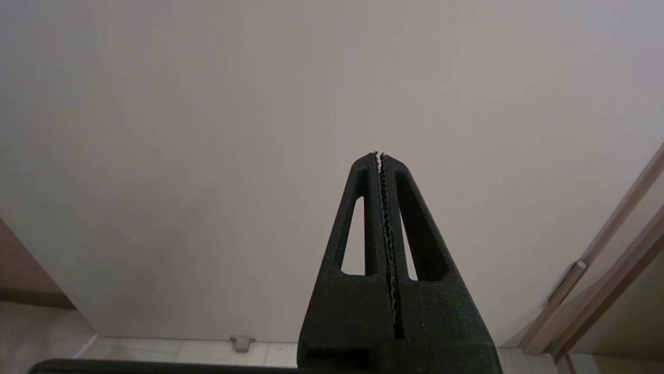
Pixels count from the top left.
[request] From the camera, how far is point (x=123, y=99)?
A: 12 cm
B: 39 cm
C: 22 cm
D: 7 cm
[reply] B
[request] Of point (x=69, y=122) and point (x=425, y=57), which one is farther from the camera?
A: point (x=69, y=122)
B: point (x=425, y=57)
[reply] A
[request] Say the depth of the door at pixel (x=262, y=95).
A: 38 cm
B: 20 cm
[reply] A
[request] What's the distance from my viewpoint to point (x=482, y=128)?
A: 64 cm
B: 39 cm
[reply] B
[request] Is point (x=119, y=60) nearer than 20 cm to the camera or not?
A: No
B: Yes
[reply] A
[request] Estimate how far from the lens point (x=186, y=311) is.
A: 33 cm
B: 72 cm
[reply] B
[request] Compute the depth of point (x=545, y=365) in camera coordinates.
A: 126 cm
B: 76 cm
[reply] B
